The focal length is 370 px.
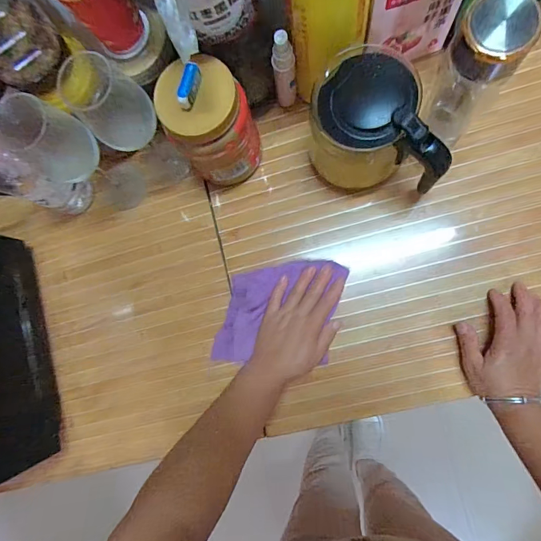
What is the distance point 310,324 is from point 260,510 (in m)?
1.080

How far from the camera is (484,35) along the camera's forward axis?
334 mm

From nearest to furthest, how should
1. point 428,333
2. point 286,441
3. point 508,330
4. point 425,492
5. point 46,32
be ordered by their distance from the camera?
point 46,32
point 508,330
point 428,333
point 425,492
point 286,441

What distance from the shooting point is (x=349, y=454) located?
114.0 centimetres

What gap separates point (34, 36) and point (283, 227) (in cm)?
34.8

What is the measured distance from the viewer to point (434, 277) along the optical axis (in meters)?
0.498

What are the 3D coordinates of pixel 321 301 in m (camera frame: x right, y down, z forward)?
(0.069, 0.042, 0.497)

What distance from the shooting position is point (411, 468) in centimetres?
107.3

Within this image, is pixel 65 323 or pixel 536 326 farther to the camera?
pixel 65 323

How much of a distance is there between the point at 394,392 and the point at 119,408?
408mm

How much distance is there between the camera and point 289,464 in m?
1.319

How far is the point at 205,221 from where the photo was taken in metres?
0.571

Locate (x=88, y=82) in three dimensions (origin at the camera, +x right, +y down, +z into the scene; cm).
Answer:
(-21.2, -21.8, 45.1)

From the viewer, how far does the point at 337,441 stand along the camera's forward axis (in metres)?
1.091

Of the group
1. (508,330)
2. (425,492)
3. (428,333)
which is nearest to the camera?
(508,330)

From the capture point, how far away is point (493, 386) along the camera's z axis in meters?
0.442

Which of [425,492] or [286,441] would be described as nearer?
[425,492]

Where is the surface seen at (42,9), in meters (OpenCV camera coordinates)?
(-0.237, -0.269, 0.406)

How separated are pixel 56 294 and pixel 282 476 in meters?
1.092

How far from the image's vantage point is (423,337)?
497 millimetres

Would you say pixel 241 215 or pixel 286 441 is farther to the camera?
pixel 286 441

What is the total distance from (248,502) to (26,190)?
120.6 cm

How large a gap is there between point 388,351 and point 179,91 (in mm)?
406
